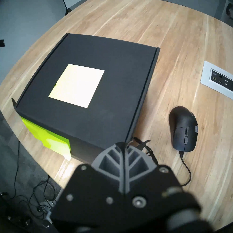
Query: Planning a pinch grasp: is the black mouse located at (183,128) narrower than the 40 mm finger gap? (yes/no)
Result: no
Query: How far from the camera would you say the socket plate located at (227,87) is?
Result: 348 mm.
